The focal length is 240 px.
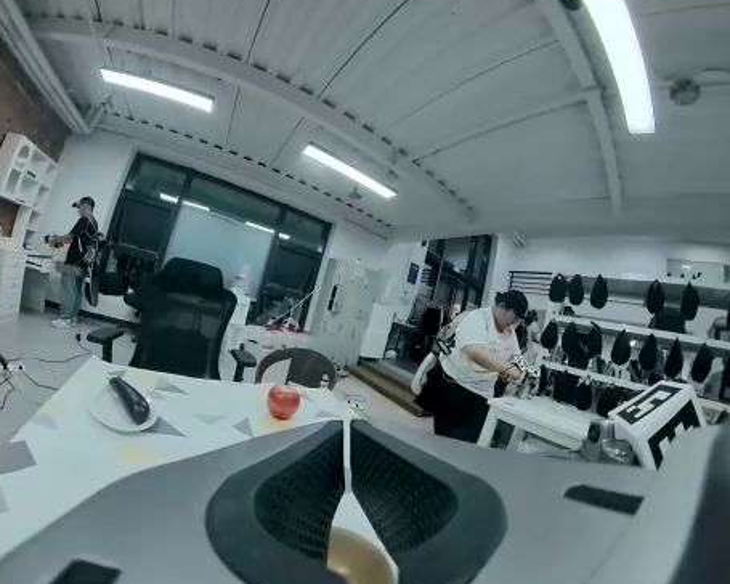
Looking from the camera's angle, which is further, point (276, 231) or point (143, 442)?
point (276, 231)

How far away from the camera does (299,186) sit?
3.838 meters

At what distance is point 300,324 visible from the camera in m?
4.308

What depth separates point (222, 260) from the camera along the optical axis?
3516mm

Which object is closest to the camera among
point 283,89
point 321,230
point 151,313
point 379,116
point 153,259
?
point 151,313

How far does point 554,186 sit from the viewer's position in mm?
2337

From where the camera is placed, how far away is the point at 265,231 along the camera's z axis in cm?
392.1

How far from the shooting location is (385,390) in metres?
3.166

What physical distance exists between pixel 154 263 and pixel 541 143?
5003 mm

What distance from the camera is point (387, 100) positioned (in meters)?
1.883

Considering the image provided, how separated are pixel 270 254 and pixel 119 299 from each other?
247.1 centimetres

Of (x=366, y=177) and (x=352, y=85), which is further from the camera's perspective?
(x=366, y=177)

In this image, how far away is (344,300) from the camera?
4.002m

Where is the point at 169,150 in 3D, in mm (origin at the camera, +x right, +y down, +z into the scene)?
(-2824, -2157, 2647)

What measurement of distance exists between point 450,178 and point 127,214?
4.630m

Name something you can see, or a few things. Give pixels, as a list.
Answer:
- bowl (360, 583)

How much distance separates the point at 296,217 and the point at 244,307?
1.956m

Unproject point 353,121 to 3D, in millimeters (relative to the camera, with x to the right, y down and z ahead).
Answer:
(-87, -1742, 2195)
